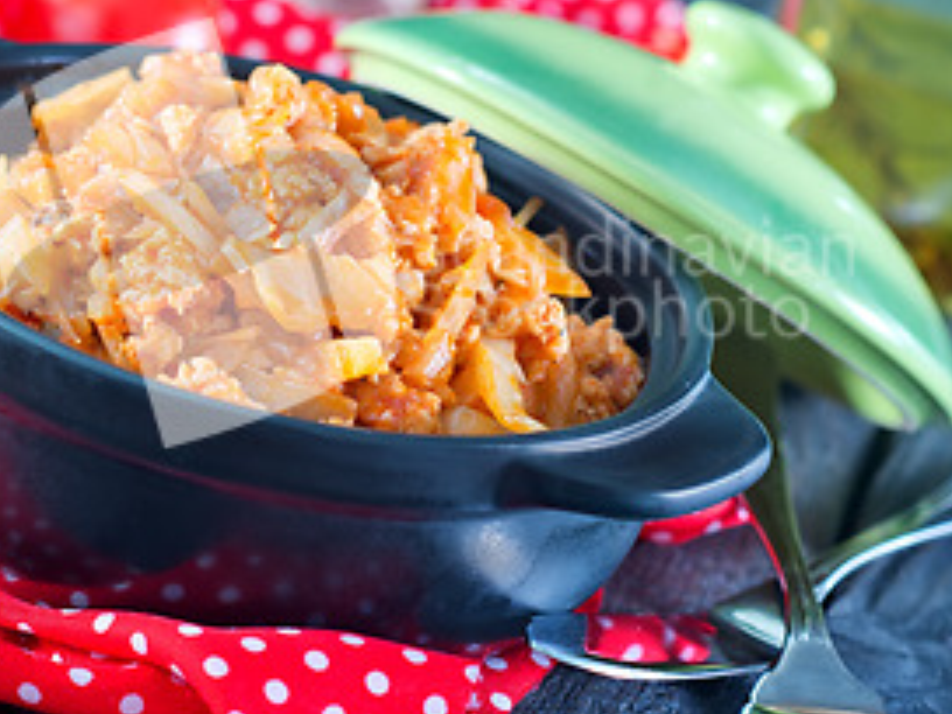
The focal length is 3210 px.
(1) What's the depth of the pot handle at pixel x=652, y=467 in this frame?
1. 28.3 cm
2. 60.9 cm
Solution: 2
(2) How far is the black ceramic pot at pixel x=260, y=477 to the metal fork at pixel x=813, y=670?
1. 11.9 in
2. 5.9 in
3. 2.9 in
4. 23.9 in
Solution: 2
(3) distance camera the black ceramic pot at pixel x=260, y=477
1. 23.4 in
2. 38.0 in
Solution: 1
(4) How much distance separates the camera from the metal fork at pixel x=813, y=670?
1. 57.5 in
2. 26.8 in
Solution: 2
